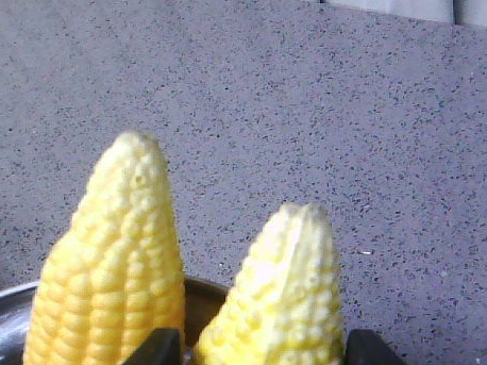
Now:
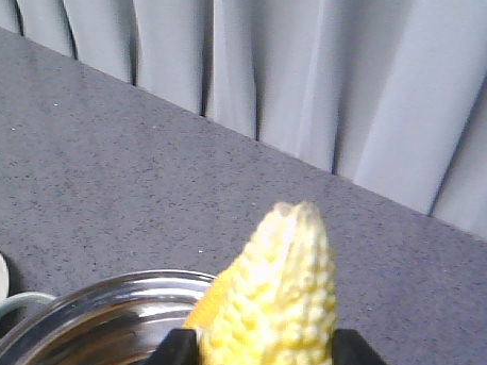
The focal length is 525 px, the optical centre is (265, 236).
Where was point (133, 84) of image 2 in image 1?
out of view
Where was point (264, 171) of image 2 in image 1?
[336, 48]
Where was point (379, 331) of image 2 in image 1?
out of view
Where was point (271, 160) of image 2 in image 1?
[347, 26]
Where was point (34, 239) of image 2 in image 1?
[14, 218]
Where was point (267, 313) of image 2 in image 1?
moved
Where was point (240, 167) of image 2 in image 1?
[299, 50]
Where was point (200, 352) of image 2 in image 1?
moved
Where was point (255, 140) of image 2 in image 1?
[319, 3]
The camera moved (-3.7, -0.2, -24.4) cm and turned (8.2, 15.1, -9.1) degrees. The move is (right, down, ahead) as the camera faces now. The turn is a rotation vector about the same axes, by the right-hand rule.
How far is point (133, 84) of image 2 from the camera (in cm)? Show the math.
In image 1: out of view, so can't triangulate
Estimated depth ≈ 80.3 cm
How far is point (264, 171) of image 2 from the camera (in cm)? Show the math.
In image 1: (336, 48)
Lens distortion: small
Without the rotation = (336, 48) rotated by (-8.2, -15.1, 9.1) degrees = (219, 132)
Shift in x = 219 − 264 = -45 px
Pixels from centre = 219 − 265 = -46 px
Depth = (focal length × move right − pixels from centre × move ahead) ÷ shift = (525 × (-3.7) − (-46) × (-24.4)) ÷ (-45) = (-1942.5 − 1122.4) ÷ (-45) = -3064.9 ÷ (-45) = 68.1 cm
